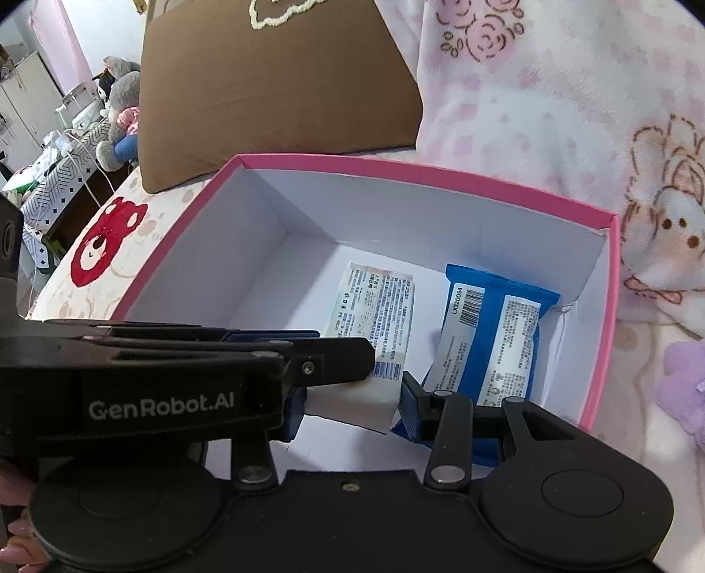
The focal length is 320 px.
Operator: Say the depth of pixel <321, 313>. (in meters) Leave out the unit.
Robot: 0.277
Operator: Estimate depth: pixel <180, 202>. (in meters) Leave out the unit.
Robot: 0.477
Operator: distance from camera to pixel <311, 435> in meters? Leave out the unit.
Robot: 0.224
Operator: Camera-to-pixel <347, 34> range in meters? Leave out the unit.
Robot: 0.233
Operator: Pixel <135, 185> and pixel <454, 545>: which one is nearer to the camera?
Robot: pixel <454, 545>
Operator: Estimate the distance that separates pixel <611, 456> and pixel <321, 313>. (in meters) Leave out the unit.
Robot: 0.243
